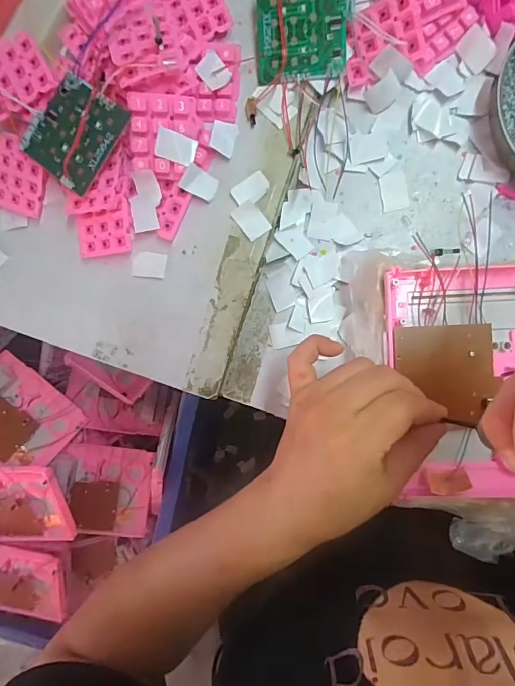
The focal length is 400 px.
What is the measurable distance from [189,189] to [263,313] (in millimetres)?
115

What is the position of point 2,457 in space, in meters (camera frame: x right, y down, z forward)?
(-0.390, 0.175, 0.618)

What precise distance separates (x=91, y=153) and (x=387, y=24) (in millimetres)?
246

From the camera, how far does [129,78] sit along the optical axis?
29.6 centimetres

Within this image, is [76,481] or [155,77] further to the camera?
[76,481]

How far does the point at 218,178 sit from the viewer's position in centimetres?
32.7

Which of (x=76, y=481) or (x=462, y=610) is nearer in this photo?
(x=462, y=610)

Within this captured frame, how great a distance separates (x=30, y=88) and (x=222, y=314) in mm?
232

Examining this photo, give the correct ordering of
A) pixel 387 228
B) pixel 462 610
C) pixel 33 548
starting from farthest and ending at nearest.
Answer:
pixel 33 548
pixel 387 228
pixel 462 610

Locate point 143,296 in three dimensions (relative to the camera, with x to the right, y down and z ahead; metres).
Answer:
(-0.096, -0.039, 0.340)

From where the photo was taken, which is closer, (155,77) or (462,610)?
(462,610)

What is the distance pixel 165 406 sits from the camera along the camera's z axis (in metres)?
0.681

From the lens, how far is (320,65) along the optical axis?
0.313 meters

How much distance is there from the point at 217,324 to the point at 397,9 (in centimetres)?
27.3

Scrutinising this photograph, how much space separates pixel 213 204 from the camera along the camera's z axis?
329mm

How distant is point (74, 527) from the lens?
1.958ft

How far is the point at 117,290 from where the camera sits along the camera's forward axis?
1.122 ft

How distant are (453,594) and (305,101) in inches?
14.24

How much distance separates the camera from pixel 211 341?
331mm

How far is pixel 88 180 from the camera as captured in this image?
1.026 feet

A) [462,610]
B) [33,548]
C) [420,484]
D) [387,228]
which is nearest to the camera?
[462,610]

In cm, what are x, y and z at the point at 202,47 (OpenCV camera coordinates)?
(-4.3, -23.5, 32.1)

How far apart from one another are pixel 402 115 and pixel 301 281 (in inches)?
6.15
